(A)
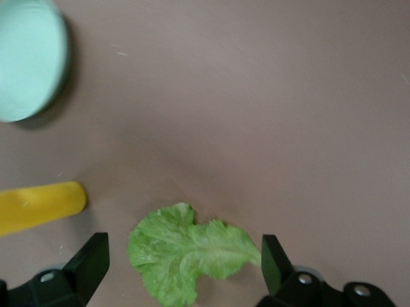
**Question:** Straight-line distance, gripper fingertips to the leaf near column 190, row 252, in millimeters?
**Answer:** Approx. 154mm.

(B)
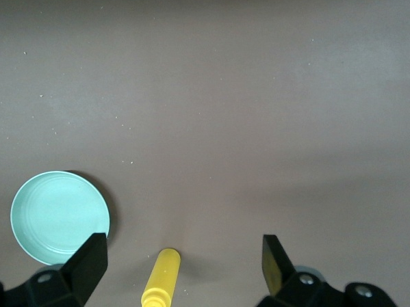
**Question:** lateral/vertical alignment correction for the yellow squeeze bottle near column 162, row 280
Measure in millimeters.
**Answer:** Left 57mm, then down 200mm.

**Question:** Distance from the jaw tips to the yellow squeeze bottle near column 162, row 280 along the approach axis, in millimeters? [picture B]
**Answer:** Approx. 258mm.

